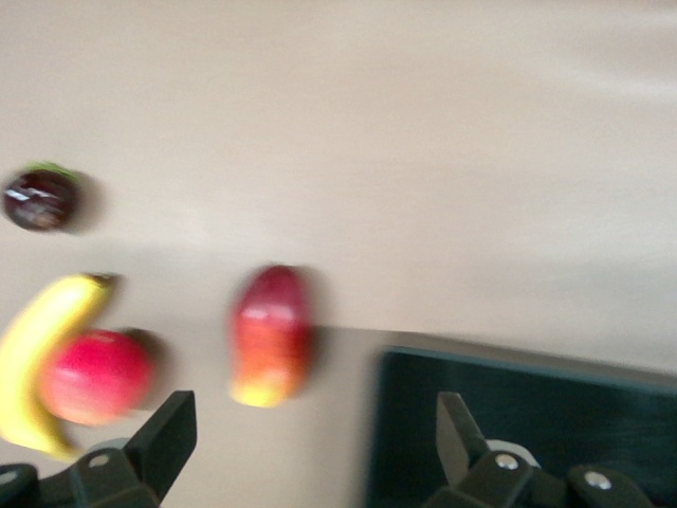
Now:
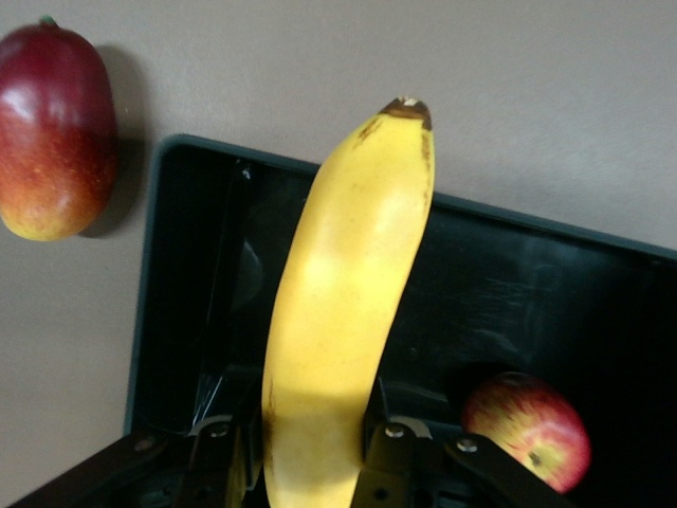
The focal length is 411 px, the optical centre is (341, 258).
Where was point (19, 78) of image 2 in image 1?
[264, 304]
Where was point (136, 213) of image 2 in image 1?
[317, 378]
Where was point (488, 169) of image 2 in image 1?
[595, 325]
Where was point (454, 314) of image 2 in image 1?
[588, 452]
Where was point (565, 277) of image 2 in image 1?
out of view
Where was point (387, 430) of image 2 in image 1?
on the gripper
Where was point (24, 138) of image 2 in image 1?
[264, 341]
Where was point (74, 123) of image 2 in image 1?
[292, 327]
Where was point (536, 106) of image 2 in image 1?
[627, 273]
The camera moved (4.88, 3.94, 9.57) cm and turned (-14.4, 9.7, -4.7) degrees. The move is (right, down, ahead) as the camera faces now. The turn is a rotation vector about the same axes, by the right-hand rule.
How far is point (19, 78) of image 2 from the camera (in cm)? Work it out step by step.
In image 1: (264, 304)
Lens distortion: small
Without the rotation = (264, 304) rotated by (14.4, -9.7, 4.7) degrees = (189, 190)
Parallax in x = 189 − 19 = 170 px
Pixels from centre = 189 − 341 = -152 px
Depth = (focal length × move right − pixels from centre × move ahead) ÷ parallax = (411 × 4.88 − (-152) × 9.57) ÷ 170 = (2005.68 − (-1454.64)) ÷ 170 = 3460.32 ÷ 170 = 20.4 cm
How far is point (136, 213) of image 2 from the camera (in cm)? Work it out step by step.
In image 1: (317, 378)
Lens distortion: small
Without the rotation = (317, 378) rotated by (14.4, -9.7, 4.7) degrees = (242, 268)
Parallax in x = 242 − 136 = 106 px
Pixels from centre = 242 − 341 = -99 px
Depth = (focal length × move right − pixels from centre × move ahead) ÷ parallax = (411 × 4.88 − (-99) × 9.57) ÷ 106 = (2005.68 − (-947.43)) ÷ 106 = 2953.11 ÷ 106 = 27.9 cm
